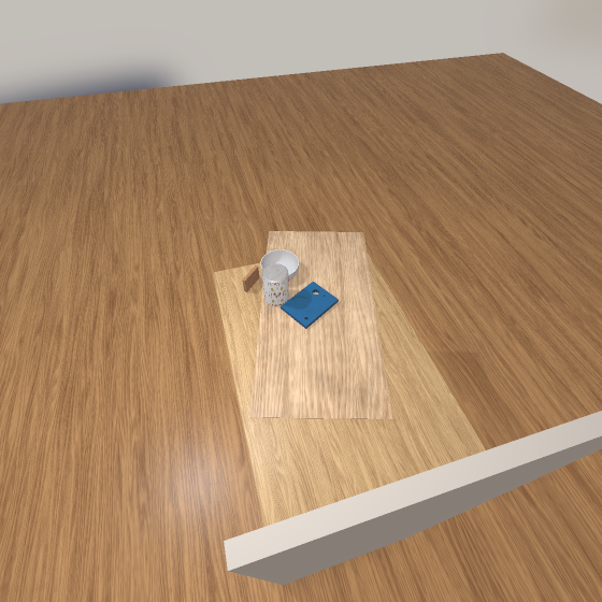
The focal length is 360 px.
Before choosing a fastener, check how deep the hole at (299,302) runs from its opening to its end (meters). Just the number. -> 0.004
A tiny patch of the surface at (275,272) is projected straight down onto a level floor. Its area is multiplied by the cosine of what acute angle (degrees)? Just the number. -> 0
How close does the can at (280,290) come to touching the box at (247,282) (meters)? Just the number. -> 0.052
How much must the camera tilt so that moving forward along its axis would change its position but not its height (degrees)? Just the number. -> 51
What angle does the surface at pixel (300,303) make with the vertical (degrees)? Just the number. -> 88
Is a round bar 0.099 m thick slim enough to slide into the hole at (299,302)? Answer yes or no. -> no
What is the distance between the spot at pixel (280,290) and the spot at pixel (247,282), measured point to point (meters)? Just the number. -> 0.123
